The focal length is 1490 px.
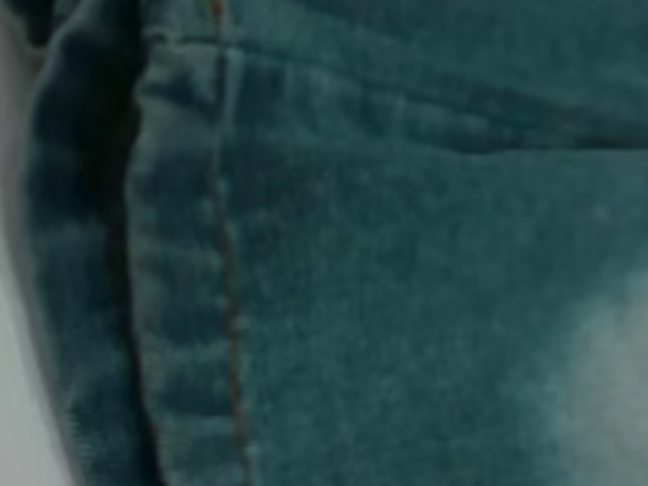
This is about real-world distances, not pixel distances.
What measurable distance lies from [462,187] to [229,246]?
48mm

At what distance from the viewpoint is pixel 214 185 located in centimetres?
23.3

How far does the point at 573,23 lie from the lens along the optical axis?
1.037ft

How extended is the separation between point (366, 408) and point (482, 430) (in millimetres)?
27

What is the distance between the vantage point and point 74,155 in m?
0.227

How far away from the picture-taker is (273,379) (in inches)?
9.18

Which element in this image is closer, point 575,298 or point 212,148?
point 212,148

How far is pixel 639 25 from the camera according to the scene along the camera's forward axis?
1.076ft

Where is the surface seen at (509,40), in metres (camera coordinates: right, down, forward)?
(0.037, -0.041, 0.306)

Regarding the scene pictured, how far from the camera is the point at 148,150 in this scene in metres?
0.227

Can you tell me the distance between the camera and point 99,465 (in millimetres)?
216

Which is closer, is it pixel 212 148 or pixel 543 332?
pixel 212 148

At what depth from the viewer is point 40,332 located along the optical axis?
0.721 feet

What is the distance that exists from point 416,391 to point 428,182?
0.117 ft

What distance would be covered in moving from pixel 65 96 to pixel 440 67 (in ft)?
0.258

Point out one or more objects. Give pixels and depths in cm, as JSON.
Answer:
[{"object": "stitched hem", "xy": [197, 440], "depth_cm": 22.3}]

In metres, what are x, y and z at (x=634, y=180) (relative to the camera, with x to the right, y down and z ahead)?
(0.059, -0.012, 0.288)

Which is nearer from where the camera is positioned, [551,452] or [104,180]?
[104,180]
